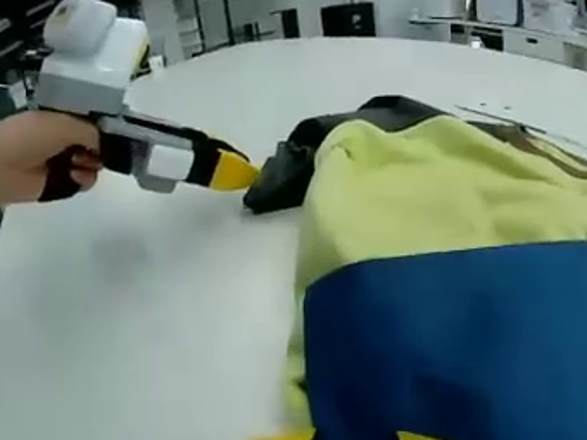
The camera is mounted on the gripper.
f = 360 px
Report the depth value at pixel (387, 18). No need to be exact. About 236 cm from the camera.
Tell me which of pixel (149, 207) and pixel (489, 190) sits nearer to the lens. pixel (489, 190)
Find which of pixel (586, 342) and pixel (278, 428) lies farther from the camera. I think pixel (278, 428).
What's the distance to pixel (541, 156) from the camera position? No need to be exact. Depth: 28 cm.
